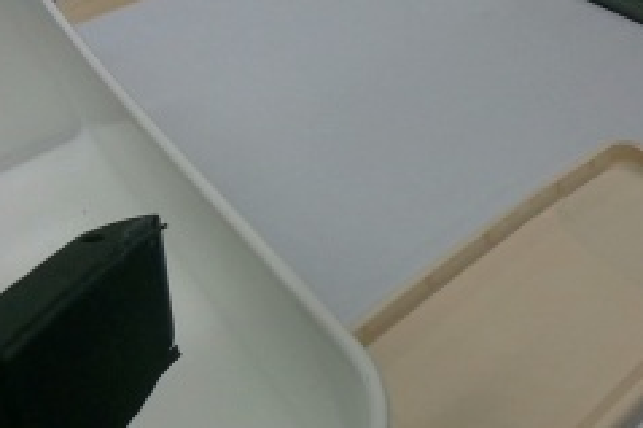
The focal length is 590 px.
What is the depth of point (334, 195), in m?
0.27
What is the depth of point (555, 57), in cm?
33.7
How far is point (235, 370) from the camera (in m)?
0.21
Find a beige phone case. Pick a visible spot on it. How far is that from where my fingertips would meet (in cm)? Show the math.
Where the fingertips would meet: at (441, 233), depth ≈ 11.4 cm
Beige phone case: at (550, 327), depth ≈ 21.3 cm
Ahead = object depth − fingertip depth = 21.3 − 11.4 = 9.9 cm
Right of the fingertips ≈ 4.8 cm
Down from the fingertips ≈ 4.1 cm
Distance = √(ahead² + right² + down²) = √(9.9² + 4.8² + 4.1²) = 11.7 cm
